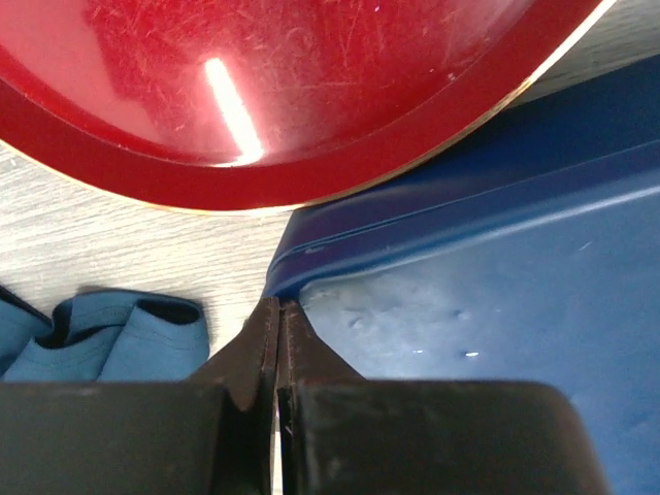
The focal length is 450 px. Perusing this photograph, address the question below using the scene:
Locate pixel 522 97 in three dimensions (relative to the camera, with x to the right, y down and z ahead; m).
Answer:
(0.068, -0.054, 0.167)

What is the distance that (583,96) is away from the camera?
0.500 feet

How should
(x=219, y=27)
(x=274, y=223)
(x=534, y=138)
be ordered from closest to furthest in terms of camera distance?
1. (x=534, y=138)
2. (x=219, y=27)
3. (x=274, y=223)

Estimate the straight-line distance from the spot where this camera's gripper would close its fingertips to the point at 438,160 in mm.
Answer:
76

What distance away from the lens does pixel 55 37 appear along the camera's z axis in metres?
0.176

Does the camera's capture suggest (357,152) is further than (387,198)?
Yes

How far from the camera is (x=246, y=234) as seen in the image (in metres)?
0.225

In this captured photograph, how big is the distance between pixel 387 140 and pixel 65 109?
0.480 ft

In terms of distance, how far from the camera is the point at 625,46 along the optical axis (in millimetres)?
153

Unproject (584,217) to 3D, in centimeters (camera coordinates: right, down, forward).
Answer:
(6.3, -0.8, 11.7)

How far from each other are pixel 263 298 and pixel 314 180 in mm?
58

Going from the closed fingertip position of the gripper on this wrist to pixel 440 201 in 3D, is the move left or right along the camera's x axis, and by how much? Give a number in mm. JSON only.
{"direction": "right", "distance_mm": 50}

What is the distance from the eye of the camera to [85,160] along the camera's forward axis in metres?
0.190

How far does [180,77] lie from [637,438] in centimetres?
22.2

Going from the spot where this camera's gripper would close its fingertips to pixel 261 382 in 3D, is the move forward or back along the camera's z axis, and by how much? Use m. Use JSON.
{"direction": "back", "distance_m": 0.071}

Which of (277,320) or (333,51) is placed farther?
(333,51)

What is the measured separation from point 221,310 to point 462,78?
0.180 m

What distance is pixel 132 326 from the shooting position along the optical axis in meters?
0.262

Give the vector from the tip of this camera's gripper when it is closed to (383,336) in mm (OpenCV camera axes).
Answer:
(35, 10, 2)

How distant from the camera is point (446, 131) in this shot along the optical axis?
0.152m

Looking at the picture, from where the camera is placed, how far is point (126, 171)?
192mm

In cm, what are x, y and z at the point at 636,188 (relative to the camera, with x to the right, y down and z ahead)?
(7.2, -1.4, 11.3)

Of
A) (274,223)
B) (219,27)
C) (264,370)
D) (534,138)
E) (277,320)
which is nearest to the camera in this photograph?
(264,370)

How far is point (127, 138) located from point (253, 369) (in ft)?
0.513

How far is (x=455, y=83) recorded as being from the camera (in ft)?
0.519

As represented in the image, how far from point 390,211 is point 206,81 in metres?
0.095

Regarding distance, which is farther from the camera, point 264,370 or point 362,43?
point 362,43
